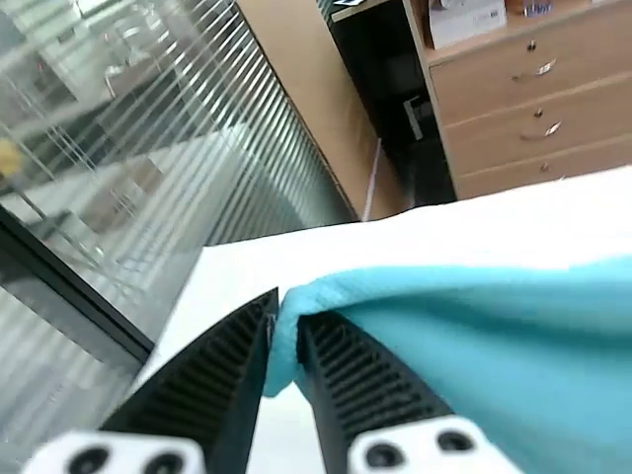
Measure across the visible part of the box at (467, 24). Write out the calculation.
Actual size ≈ 21.0 cm
Endpoints: (430, 24), (506, 24)
Size in the image = 506 - 430 = 76 px
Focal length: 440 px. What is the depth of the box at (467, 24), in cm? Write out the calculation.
Depth = focal length * actual size / size in the image = 440 * 21.0 / 76 = 121.6 cm
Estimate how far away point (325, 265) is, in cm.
63.6
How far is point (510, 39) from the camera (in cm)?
116.0
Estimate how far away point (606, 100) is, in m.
1.161
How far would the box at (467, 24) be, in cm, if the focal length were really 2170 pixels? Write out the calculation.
Depth = focal length * actual size / size in the image = 2170 * 21.0 / 76 = 599.6 cm
